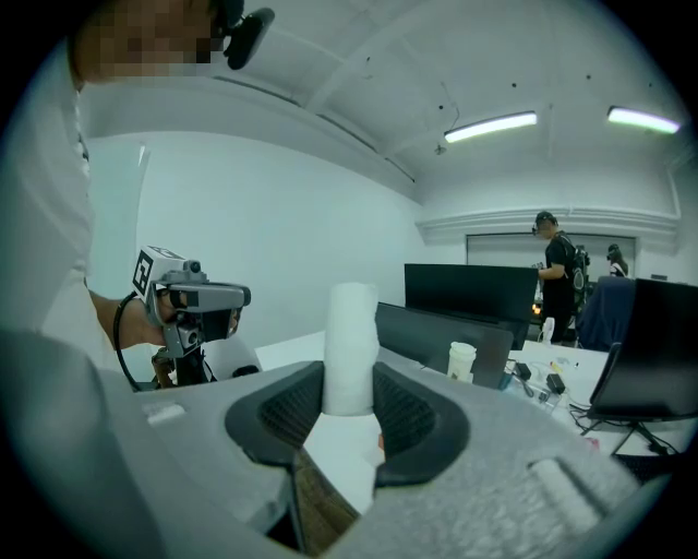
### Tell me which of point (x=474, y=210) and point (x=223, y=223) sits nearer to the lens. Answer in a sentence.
That would be point (x=223, y=223).

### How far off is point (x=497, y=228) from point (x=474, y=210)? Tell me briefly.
About 61 centimetres apart.

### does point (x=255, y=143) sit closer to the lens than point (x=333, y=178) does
Yes

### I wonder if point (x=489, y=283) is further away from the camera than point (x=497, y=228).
No

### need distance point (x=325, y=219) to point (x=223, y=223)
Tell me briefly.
110 centimetres

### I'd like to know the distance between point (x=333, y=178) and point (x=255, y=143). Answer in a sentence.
I'd say 101 centimetres.

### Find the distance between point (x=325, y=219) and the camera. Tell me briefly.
Somewhere near 189 centimetres.

